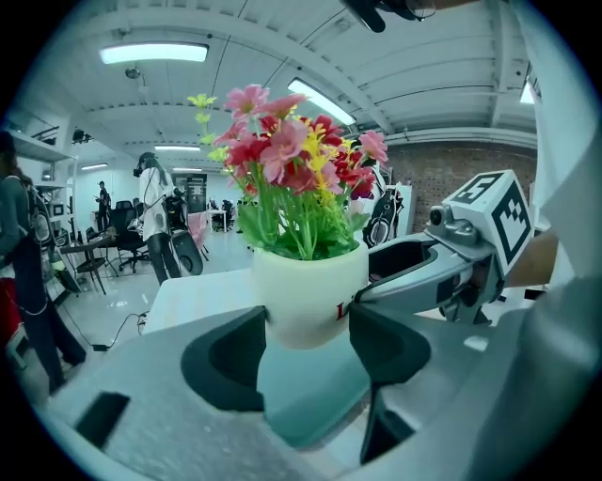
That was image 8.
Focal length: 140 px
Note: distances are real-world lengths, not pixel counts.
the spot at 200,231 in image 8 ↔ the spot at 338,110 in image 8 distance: 9.7 feet
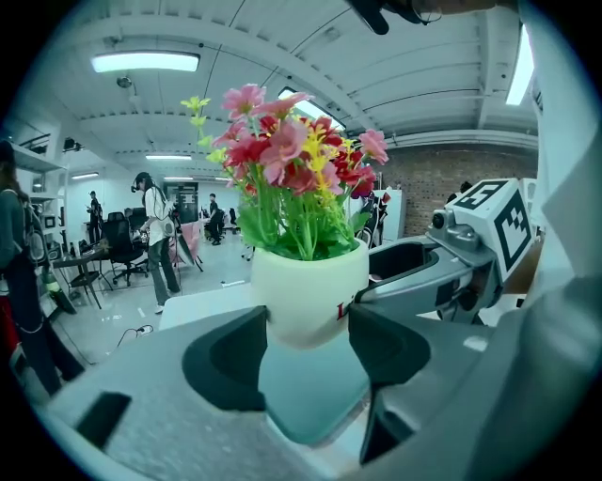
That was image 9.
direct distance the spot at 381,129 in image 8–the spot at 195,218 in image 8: 13.3 feet
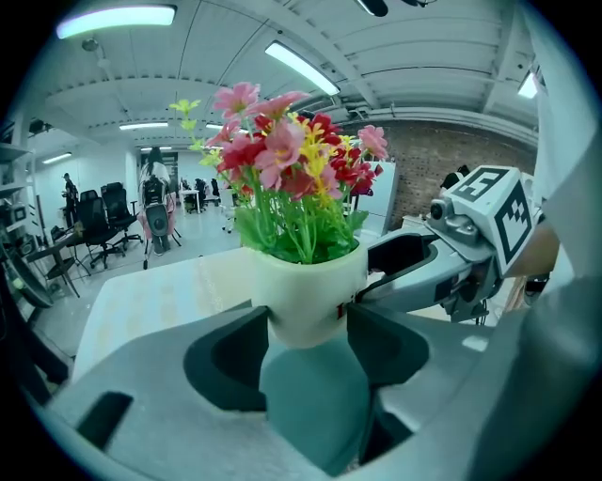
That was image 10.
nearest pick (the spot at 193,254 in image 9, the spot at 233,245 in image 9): the spot at 193,254 in image 9
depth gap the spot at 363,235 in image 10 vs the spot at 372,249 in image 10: 6.9 feet
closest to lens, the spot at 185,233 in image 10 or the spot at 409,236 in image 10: the spot at 409,236 in image 10
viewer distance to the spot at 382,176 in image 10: 6.4 feet
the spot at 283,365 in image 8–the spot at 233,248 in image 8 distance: 10.9 feet
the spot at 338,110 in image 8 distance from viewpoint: 5.3 feet
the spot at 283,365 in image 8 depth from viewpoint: 0.6 feet
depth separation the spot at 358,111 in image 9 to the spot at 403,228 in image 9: 2.2 feet
